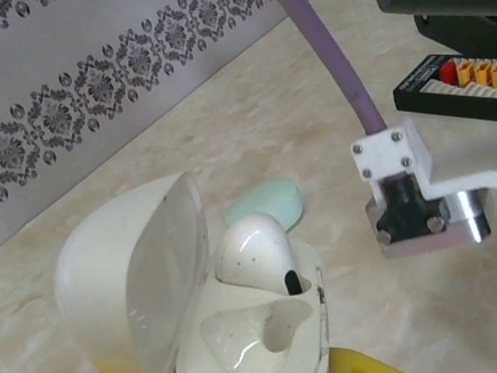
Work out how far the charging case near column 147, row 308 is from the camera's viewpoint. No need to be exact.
7 cm
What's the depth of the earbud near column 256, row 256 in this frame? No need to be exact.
9 cm
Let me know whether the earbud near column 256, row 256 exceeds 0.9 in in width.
no
